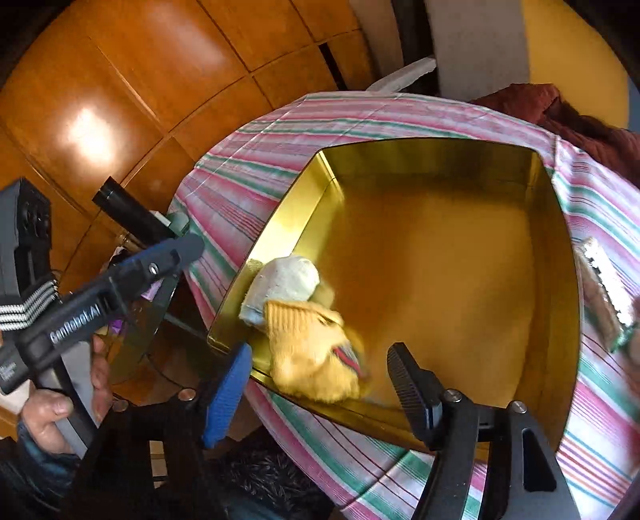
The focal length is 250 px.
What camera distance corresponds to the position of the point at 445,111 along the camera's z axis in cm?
32.1

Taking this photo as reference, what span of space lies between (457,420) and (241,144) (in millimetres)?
742

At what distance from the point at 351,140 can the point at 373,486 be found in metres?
0.462

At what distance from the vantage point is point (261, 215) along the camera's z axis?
36.0 centimetres

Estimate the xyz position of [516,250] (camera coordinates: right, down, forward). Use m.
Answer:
(0.184, -0.028, 0.173)

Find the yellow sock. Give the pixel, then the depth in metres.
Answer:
[316,352], 0.155 metres

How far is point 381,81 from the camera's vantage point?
1.789 feet

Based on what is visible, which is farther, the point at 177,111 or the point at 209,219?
the point at 177,111

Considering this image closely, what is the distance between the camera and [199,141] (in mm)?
700

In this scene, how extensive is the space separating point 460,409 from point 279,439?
17.9 centimetres

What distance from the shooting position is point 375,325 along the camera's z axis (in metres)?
0.203

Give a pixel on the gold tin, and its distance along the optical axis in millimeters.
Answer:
(440, 256), 207 millimeters

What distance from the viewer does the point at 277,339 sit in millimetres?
153

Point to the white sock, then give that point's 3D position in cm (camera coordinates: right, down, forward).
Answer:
(286, 286), at (-2.7, 0.5, 20.8)

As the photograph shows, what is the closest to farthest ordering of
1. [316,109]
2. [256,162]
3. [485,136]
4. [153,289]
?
[485,136]
[153,289]
[256,162]
[316,109]

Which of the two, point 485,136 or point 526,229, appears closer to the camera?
point 526,229

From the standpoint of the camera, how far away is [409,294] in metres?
0.204

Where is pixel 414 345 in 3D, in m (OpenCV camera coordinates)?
(0.076, 0.051, 0.181)

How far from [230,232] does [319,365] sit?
0.290 metres

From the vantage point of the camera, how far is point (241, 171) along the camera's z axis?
49.2cm
